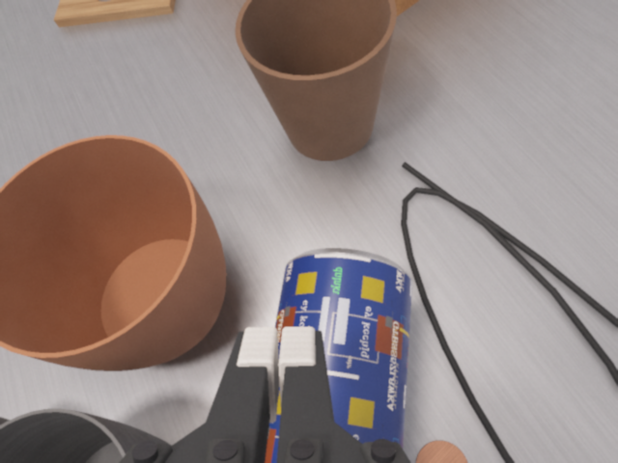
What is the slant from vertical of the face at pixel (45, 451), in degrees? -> 5 deg.
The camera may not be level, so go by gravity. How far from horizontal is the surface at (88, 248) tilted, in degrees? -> 75 deg.
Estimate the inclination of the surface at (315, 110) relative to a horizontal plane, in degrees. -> 82 deg.
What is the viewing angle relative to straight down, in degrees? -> 27 deg.
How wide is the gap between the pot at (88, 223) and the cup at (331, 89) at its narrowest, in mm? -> 64 mm.
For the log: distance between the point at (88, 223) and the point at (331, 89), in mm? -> 161 mm.
